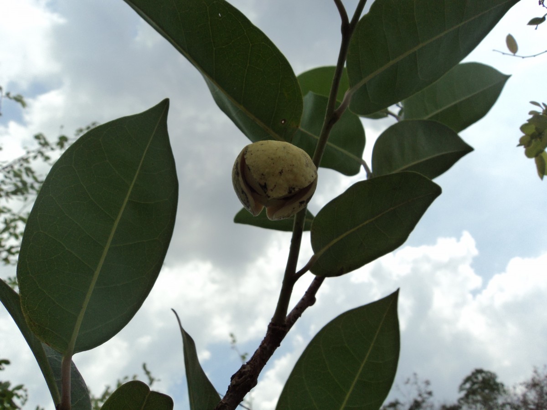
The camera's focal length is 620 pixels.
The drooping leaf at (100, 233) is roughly 41 mm across.
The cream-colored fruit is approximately 24 mm in width.
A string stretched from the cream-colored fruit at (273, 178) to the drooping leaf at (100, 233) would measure 55 mm.
